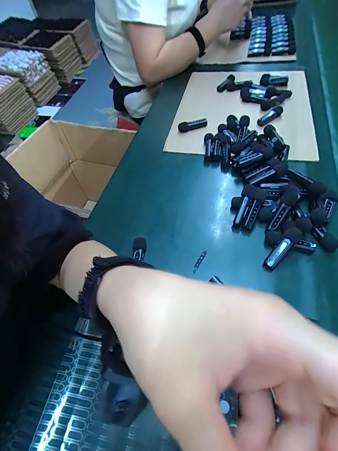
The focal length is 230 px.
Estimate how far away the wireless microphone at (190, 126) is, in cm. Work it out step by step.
Edges: (178, 129), (207, 121)
Physical size parallel to the image plane ≈ 6.5 cm
Apparent size = √((207 - 178)² + (129 - 121)²) = 30 px
Depth = focal length · physical size / apparent size = 230 · 6.5 / 30 = 49.8 cm
